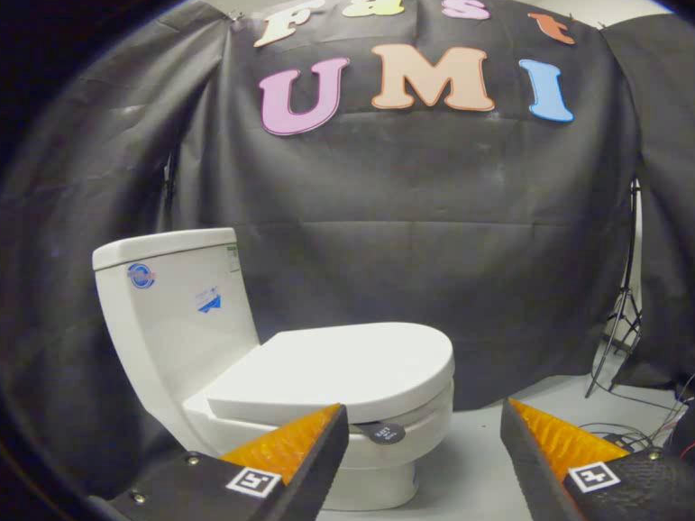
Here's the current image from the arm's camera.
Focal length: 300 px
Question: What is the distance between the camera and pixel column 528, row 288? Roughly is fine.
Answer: 29 inches

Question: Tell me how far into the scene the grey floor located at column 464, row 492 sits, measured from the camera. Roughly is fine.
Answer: 18 inches

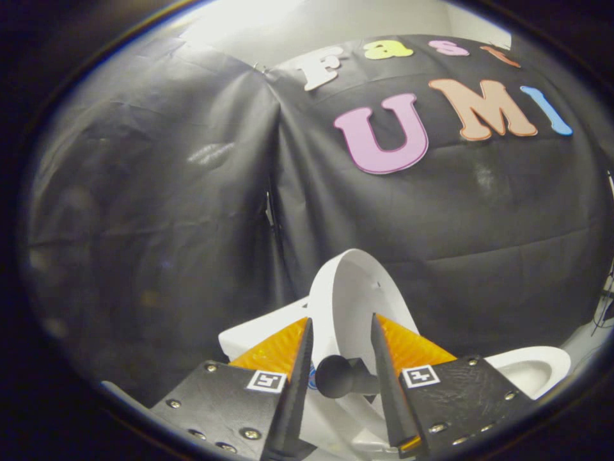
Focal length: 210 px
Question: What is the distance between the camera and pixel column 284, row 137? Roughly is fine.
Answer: 29 inches

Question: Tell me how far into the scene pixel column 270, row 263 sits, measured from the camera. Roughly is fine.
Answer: 24 inches

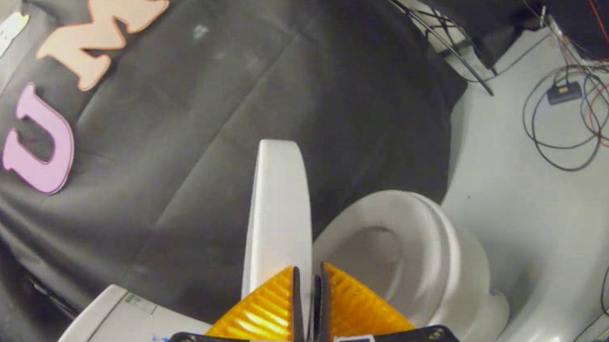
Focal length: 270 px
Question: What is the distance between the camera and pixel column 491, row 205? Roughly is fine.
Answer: 25 inches

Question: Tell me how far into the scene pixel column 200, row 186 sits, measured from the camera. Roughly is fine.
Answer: 25 inches

